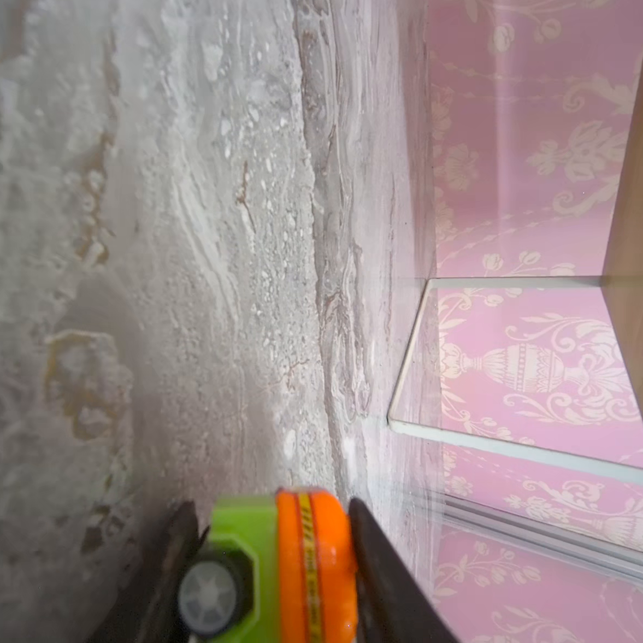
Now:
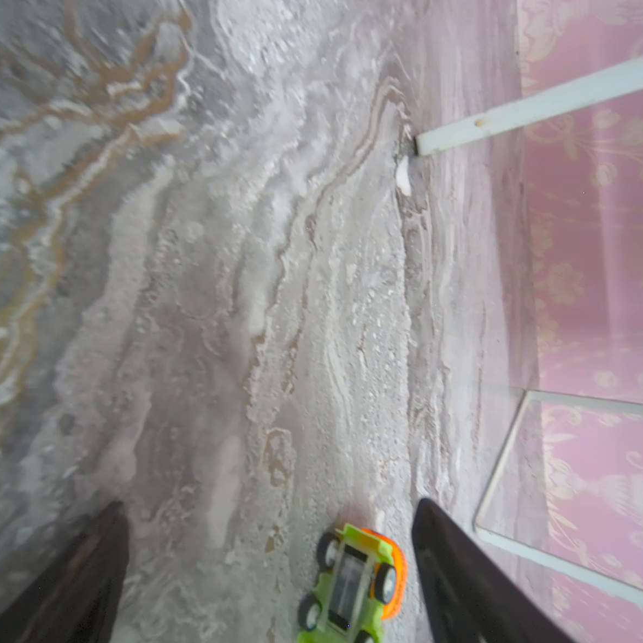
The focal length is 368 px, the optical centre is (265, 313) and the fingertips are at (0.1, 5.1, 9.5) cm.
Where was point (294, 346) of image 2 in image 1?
[96, 167]
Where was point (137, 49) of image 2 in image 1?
out of view
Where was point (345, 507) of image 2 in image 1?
[238, 439]
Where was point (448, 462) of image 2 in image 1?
[363, 358]
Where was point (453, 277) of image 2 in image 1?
[362, 131]
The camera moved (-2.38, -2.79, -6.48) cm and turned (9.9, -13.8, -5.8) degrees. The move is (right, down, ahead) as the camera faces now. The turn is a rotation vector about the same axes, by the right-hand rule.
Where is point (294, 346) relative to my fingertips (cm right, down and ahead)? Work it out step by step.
In image 1: (96, 167)
Lens distortion: small
With the camera's turn undone = (96, 167) rotated by (-9.9, 13.8, 5.8) degrees = (210, 234)
Disparity in y = 234 - 346 = -112 px
Pixels from centre = 234 - 313 = -79 px
Depth = (focal length * move down - pixels from centre * move ahead) / disparity = (368 * (-2.79) - (-79) * (-6.48)) / (-112) = (-1026.72 - 511.92) / (-112) = -1538.64 / (-112) = 13.7 cm
Right of the camera = (x - centre x) * depth / focal length = (294 - 265) * 13.7 / 368 = 1.1 cm
Down from the camera = (y - centre y) * depth / focal length = (346 - 313) * 13.7 / 368 = 1.2 cm
Offset = (right, down, depth) - fingertips = (1.1, 1.2, 13.7) - (0.1, 5.1, 9.5) = (1.0, -3.9, 4.2) cm
Between the fingers? no
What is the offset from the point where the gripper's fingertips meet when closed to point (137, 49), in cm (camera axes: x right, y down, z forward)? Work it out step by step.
In image 1: out of view, so can't triangulate
Estimated depth: about 10.1 cm
Right of the camera: about -3.5 cm
Down from the camera: about -6.7 cm
Offset = (right, down, depth) - fingertips = (-3.5, -6.7, 10.1) - (0.1, 5.1, 9.5) = (-3.6, -11.8, 0.6) cm
Between the fingers? no
